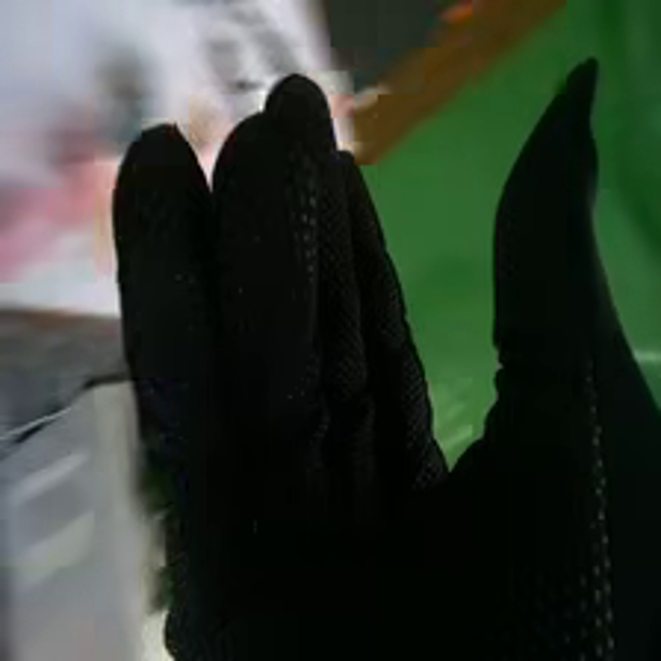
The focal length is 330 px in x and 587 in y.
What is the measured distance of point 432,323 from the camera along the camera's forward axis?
0.492 meters

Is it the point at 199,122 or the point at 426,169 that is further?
the point at 426,169

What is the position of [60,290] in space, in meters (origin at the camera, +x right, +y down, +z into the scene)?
(-0.260, -0.020, 0.315)

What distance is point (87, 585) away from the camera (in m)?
2.473

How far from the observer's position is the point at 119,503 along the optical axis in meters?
2.597

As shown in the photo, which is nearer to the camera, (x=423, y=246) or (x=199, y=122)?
(x=199, y=122)

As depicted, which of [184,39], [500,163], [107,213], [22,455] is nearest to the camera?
[184,39]

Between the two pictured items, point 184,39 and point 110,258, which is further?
point 110,258

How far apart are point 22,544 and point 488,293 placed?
3.208 m

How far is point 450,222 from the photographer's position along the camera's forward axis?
18.48 inches

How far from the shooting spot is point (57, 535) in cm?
242.0

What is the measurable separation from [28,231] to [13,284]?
0.055 metres

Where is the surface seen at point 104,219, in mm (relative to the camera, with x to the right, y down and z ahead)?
(-193, -51, 278)

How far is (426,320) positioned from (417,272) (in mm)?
42

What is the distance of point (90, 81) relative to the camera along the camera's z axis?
195mm

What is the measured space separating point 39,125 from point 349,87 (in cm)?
23.3

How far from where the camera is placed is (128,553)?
2569 mm

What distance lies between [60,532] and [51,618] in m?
0.367

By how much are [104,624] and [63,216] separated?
2991 millimetres

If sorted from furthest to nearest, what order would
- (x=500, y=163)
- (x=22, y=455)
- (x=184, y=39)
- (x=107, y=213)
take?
(x=22, y=455) → (x=500, y=163) → (x=107, y=213) → (x=184, y=39)

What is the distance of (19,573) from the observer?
94.69 inches

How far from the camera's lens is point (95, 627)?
97.32 inches

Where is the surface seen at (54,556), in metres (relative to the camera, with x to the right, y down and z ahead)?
(-2.036, 0.935, 2.411)
